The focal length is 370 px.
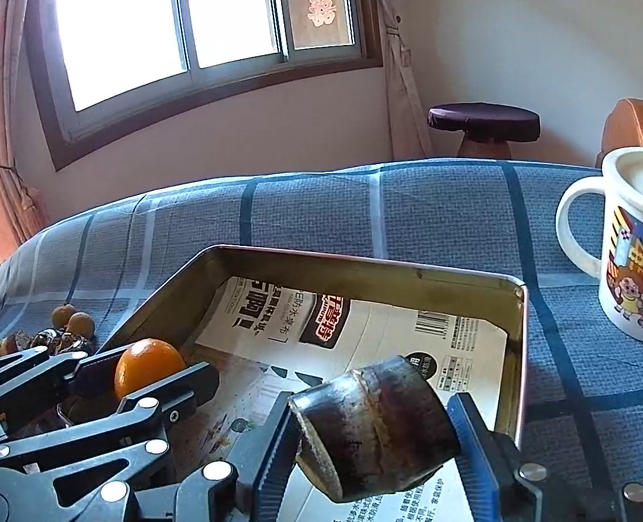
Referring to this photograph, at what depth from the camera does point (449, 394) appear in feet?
0.528

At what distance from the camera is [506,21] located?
1636 millimetres

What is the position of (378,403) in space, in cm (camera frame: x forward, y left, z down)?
(9.1, -1.5, 3.8)

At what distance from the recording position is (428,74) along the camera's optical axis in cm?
212.6

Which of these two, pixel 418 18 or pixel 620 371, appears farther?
pixel 418 18

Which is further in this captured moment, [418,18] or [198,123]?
[418,18]

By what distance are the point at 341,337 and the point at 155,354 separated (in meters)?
0.105

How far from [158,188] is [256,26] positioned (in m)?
0.898

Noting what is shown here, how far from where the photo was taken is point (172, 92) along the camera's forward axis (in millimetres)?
1220

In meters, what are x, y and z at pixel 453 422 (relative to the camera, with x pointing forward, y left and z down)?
(0.096, -0.039, 0.048)

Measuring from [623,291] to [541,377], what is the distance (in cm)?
7.5

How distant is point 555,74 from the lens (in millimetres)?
1627

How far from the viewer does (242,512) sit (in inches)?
2.49

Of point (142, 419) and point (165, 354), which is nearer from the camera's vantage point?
point (142, 419)

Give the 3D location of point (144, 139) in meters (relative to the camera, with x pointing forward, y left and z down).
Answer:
(1.140, 0.635, -0.443)

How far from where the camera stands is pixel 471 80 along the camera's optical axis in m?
1.988

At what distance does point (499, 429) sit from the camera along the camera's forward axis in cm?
13.5

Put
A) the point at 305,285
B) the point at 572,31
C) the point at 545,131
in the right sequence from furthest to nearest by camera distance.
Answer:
the point at 545,131
the point at 572,31
the point at 305,285

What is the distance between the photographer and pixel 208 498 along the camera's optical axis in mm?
63

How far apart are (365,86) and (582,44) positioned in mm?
1328

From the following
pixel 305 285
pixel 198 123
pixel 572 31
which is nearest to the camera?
pixel 305 285

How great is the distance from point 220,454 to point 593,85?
2375mm

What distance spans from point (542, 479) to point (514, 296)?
0.115m
